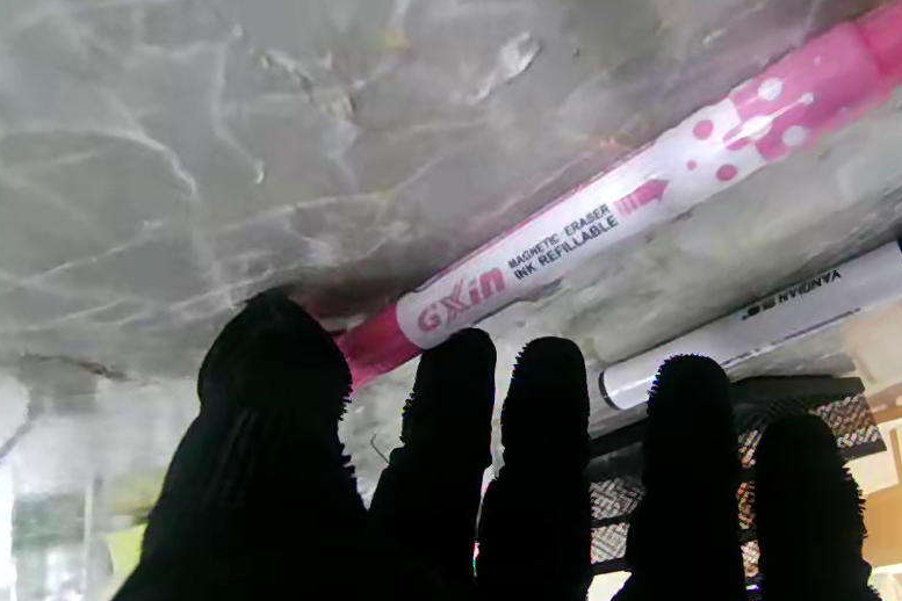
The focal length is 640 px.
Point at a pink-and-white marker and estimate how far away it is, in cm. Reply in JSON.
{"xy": [829, 81], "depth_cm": 8.0}
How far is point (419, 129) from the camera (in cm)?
8.2
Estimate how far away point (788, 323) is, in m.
0.170
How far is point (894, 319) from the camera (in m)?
0.237
